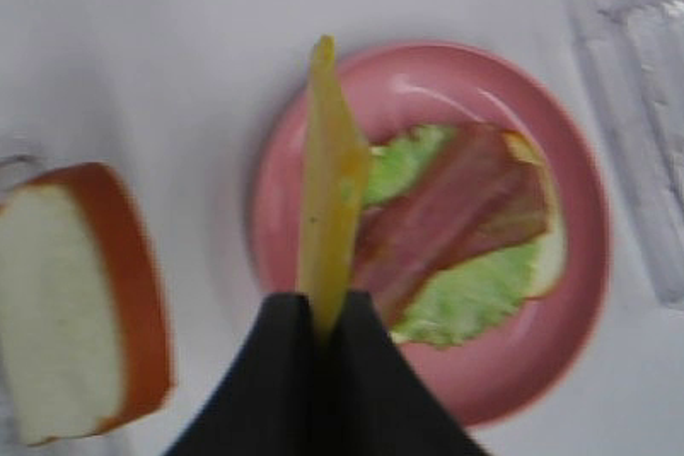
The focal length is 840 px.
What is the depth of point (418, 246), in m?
0.432
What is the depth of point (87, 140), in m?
0.428
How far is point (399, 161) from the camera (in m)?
0.445
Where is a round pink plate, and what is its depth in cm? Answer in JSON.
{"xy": [403, 84], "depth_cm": 47.7}
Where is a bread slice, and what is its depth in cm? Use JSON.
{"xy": [62, 253], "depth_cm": 30.5}
